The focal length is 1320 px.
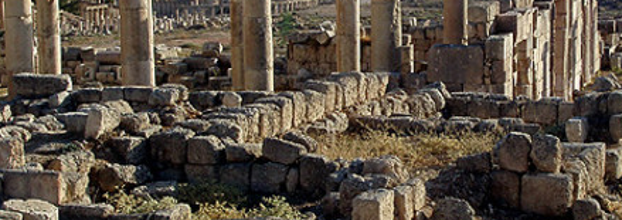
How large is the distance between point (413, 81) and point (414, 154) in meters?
7.66

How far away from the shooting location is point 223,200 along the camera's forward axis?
16221 mm

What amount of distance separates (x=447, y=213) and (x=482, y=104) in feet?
26.7

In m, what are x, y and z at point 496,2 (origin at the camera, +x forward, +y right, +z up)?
(28.10, 3.98, 2.31)

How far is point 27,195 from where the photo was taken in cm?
1526

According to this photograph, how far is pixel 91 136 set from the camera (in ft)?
58.4

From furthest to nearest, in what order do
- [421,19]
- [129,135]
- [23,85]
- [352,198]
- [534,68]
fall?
[421,19], [534,68], [23,85], [129,135], [352,198]

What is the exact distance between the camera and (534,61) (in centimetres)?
2882

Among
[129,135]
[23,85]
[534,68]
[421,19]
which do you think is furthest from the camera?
[421,19]

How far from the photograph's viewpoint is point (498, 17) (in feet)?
88.6

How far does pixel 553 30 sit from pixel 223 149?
16543 millimetres

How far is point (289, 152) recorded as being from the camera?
659 inches

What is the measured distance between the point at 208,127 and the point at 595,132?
18.5 ft

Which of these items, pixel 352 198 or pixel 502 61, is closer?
pixel 352 198

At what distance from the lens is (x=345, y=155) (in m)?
17.9

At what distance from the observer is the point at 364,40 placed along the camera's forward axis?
30.6 m

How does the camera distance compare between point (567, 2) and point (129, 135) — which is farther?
point (567, 2)

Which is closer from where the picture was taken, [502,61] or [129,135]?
[129,135]

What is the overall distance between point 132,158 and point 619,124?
6.90 metres

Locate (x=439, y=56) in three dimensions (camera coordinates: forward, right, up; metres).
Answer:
(25.50, 2.50, 1.05)

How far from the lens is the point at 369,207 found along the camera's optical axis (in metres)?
13.5

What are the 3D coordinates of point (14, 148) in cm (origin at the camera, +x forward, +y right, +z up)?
(1619, -355, -46)

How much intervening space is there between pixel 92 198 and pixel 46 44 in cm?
1362
